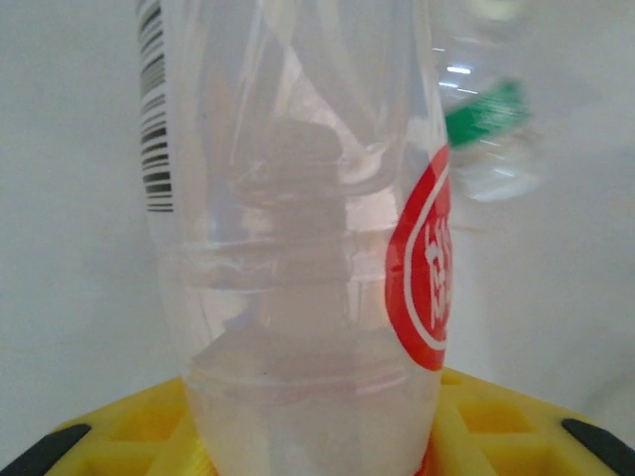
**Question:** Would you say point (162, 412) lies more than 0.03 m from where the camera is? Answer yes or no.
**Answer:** Yes

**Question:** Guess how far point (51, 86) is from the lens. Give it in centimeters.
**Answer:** ~14.2 cm

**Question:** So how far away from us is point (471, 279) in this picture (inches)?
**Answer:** ~8.7 in

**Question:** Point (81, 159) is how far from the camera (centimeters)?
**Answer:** ~14.4 cm

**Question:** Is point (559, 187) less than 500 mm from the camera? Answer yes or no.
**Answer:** Yes

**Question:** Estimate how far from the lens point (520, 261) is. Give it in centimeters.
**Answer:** ~23.7 cm

